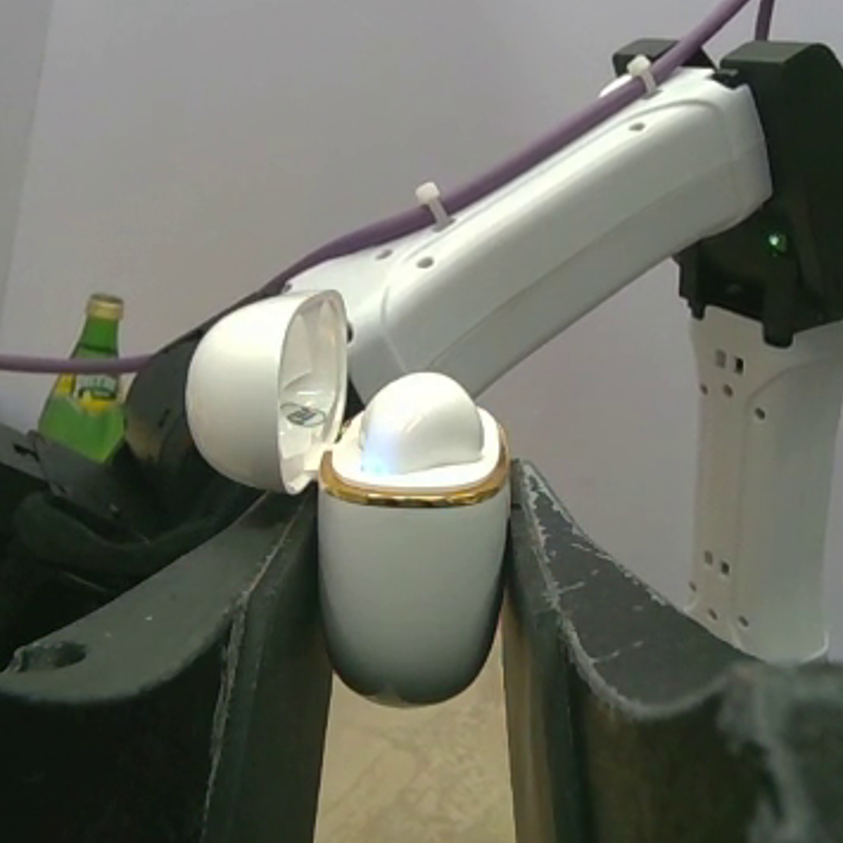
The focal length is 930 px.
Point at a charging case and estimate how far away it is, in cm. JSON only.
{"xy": [412, 478], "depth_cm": 10.4}
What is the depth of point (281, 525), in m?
0.111
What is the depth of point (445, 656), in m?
0.105
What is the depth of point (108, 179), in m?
0.918
